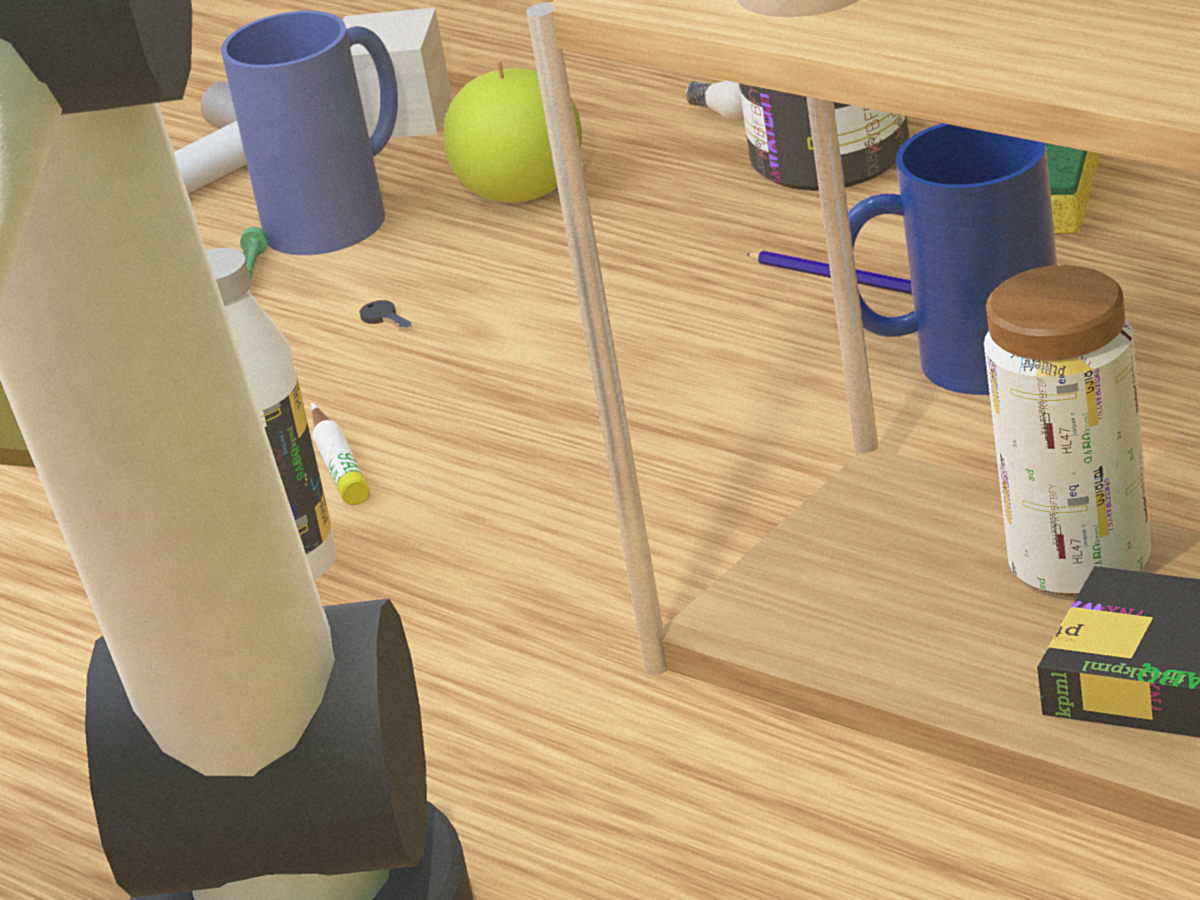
Q1. How do the mug seen at (310, 128) and the jar seen at (1066, 426) compare, which is closer to the camera?
A1. jar

Q2. which is deeper the spot at (1094, 606) or the key seen at (383, 314)
A2. key seen at (383, 314)

Q3. Is the spot at (60, 425) more in the foreground than the spot at (1181, 772)? Yes or no?
A3. yes

Q4. Measure the jar seen at (1066, 426) to the mug seen at (310, 128), straight line. (in m) Round it. Just the number.
A4. 0.6

Q5. With the spot at (183, 25) as zero, what's the depth of the spot at (1044, 457), in m? Round it. Just the number.
A5. 0.4

Q6. From where this photo was taken, how far away is the spot at (79, 6), in m? Round it. Just the number.
A6. 1.0

